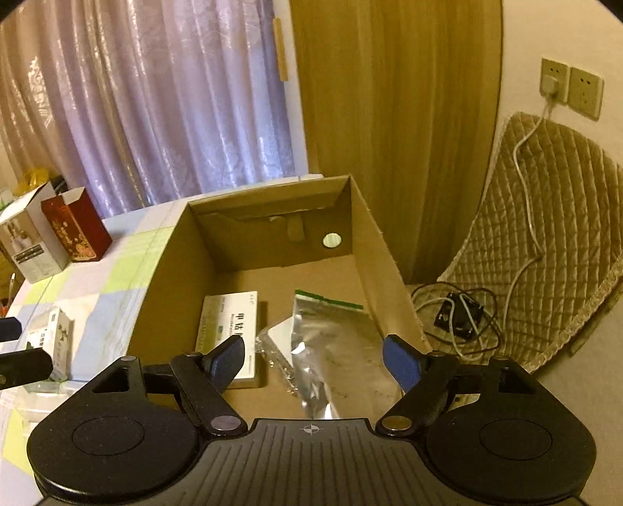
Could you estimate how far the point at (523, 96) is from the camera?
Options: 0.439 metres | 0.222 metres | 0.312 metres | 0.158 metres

0.439 metres

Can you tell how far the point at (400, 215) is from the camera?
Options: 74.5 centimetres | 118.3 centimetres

74.5 centimetres

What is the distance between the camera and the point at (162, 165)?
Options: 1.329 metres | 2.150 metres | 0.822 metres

1.329 metres

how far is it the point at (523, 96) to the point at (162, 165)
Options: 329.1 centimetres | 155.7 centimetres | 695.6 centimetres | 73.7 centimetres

155.7 centimetres

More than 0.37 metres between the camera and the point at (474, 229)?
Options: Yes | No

Yes

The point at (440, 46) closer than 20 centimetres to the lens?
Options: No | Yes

No

